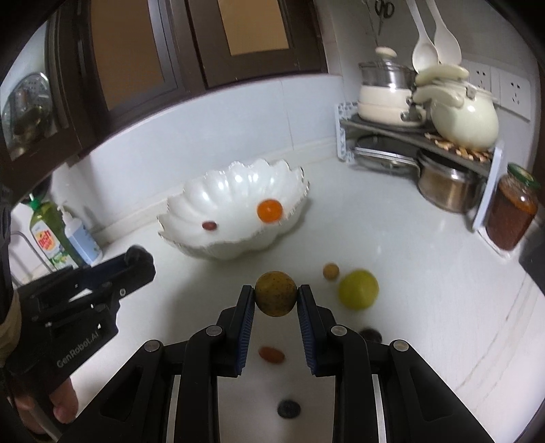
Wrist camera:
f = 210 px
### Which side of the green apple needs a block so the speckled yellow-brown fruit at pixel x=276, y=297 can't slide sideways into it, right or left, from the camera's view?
Left

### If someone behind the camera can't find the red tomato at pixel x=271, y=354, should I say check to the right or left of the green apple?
Left

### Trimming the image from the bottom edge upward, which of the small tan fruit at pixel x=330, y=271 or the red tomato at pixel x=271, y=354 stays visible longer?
The small tan fruit

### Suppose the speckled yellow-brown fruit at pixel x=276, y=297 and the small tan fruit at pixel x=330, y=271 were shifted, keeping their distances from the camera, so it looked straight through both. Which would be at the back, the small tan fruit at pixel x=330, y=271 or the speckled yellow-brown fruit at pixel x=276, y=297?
The small tan fruit

